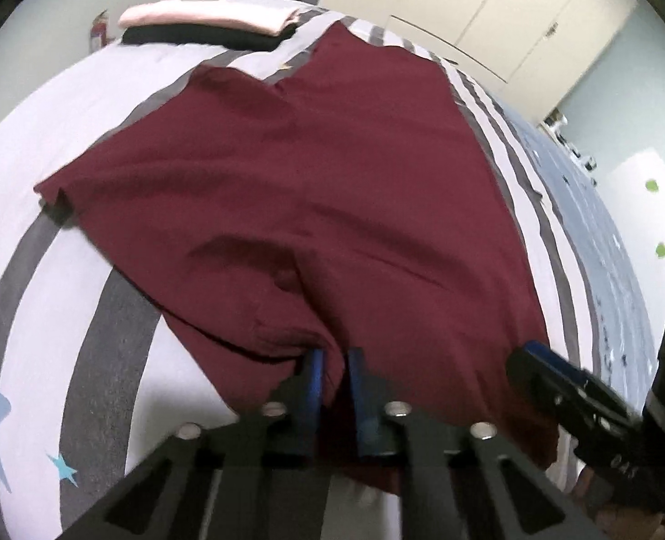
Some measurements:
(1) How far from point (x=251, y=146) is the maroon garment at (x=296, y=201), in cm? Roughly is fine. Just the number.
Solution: 6
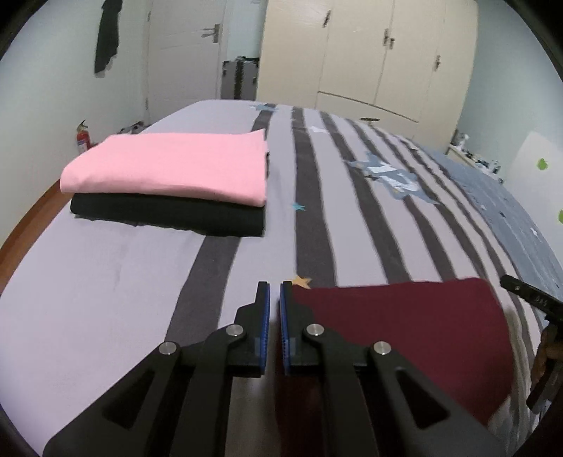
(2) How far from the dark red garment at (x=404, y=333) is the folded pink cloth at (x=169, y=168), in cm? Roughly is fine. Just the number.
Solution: 28
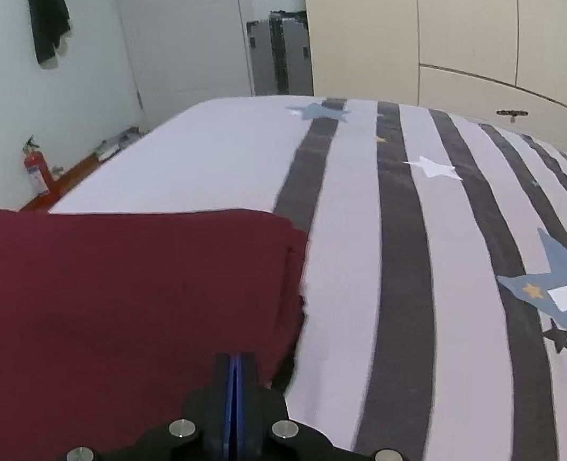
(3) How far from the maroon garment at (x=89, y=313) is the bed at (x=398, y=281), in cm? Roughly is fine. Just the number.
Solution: 20
